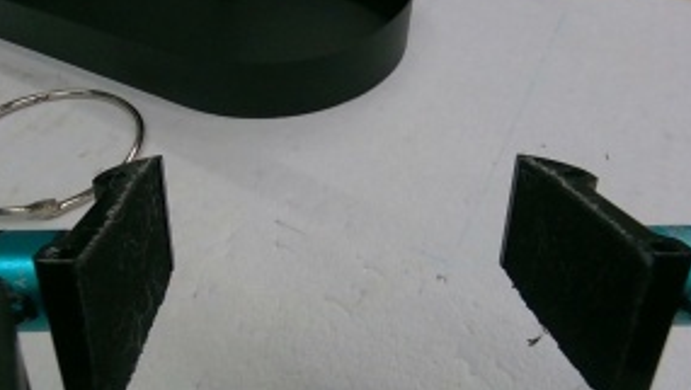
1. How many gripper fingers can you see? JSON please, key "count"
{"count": 2}
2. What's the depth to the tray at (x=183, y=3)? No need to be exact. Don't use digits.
three hundred twenty-one millimetres
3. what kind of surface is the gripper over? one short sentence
It's over a white, slightly textured surface with a few marks and specks.
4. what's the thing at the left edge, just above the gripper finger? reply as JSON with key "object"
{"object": "metal ring"}
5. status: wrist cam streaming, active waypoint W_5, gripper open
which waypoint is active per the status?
Waypoint W_5
